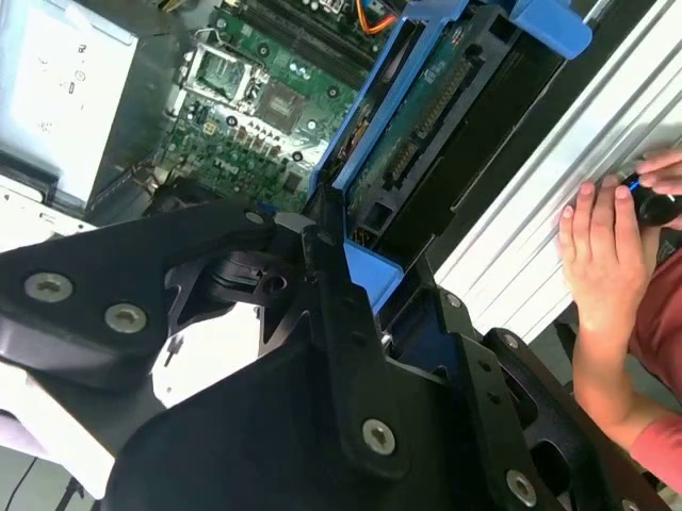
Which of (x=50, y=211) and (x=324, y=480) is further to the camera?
(x=50, y=211)

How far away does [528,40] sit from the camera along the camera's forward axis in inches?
4.06

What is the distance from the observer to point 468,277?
548 millimetres

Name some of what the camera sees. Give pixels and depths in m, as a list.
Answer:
- disk (426,118): 0.118 m

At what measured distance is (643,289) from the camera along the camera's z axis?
49.3cm

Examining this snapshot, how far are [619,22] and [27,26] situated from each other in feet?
1.177

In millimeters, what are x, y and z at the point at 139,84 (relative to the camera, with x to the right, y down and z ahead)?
(-145, -123, 304)

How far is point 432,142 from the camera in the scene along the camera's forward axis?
0.116 metres

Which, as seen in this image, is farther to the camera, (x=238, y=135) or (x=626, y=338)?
(x=626, y=338)

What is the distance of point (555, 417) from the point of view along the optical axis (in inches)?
3.86

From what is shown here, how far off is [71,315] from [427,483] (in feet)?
0.200

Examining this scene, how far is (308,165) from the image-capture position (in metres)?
0.452

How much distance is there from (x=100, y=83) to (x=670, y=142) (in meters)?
0.554

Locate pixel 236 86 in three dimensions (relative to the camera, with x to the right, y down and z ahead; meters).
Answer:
(-0.100, -0.162, 0.408)

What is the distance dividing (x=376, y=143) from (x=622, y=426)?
0.708 m

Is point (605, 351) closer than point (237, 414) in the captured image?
No

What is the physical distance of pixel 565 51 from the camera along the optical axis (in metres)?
0.100

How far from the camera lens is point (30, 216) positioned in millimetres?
308
